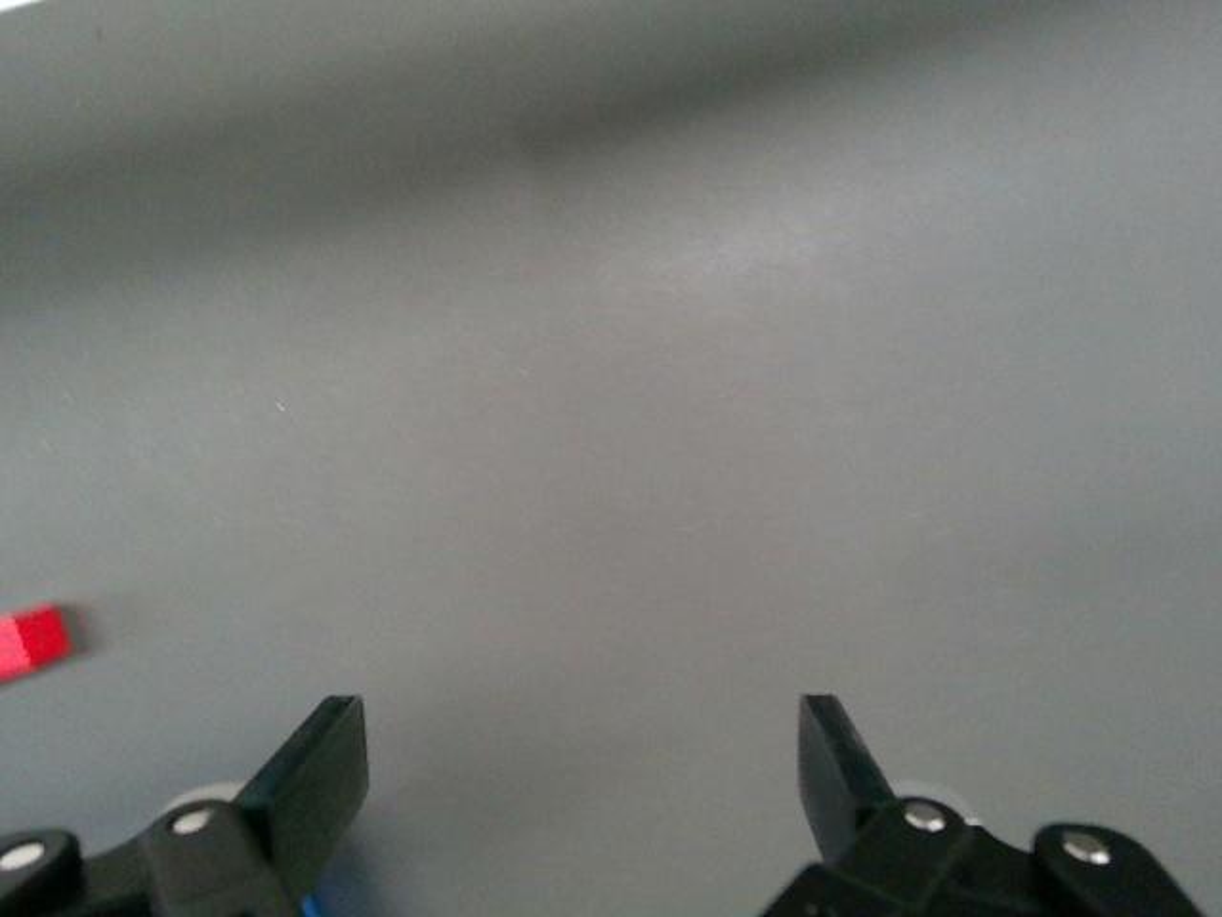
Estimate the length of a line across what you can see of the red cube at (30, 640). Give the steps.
True span ~ 4.3 cm
Edge pixels: (24, 610), (37, 670)
Span in pixels = sqrt((37 - 24)**2 + (670 - 610)**2) = 61 px
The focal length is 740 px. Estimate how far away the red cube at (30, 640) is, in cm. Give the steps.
Depth = focal length * true span / span in pixels = 740 * 4.3 / 61 = 52.2 cm
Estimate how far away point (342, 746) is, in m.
0.141
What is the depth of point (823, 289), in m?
0.521
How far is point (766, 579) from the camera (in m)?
0.536
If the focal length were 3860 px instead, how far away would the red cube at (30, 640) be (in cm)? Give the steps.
Depth = focal length * true span / span in pixels = 3860 * 4.3 / 61 = 272.1 cm
